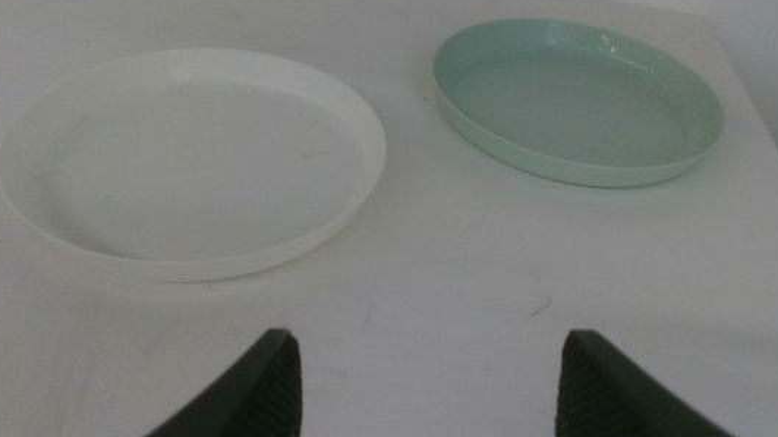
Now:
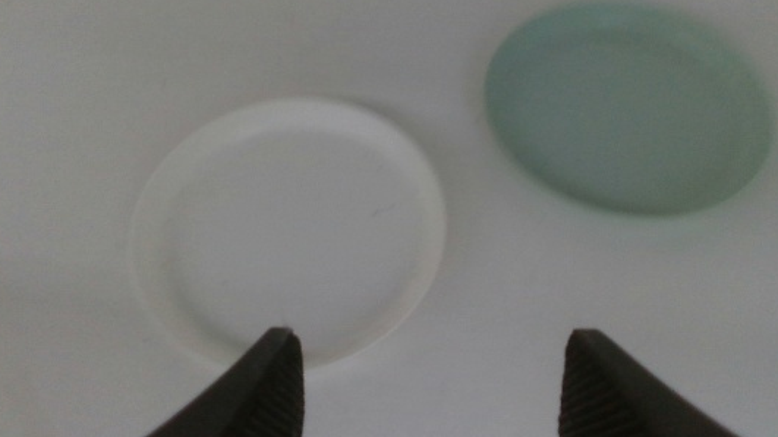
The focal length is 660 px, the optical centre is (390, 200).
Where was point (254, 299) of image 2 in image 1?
[143, 216]
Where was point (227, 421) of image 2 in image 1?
on the gripper
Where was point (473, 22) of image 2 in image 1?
[422, 40]
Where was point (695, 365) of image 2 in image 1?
[670, 315]
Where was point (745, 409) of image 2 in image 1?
[735, 360]
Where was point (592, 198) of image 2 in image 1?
[543, 168]
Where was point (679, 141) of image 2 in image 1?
[628, 136]
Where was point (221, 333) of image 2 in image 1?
[94, 241]
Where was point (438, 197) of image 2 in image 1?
[377, 147]
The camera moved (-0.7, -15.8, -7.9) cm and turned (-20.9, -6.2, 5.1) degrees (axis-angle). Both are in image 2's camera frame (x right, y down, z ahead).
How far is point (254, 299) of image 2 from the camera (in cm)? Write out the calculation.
Match in image 1: (143, 216)
Lens distortion: small
Without the rotation = (143, 216) rotated by (20.9, 6.2, -5.1) degrees = (203, -10)
Parallax in y = -10 - 299 = -309 px
Pixels from centre = -10 - 200 = -210 px
Depth = (focal length × move down - pixels from centre × move ahead) / parallax = (660 × (-15.8) - (-210) × (-7.9)) / (-309) = (-10428 - 1659) / (-309) = -12087 / (-309) = 39.1 cm
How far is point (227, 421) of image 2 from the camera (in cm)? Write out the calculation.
Match in image 1: it moves with the camera, so can't triangulate
Depth ≈ 8.3 cm
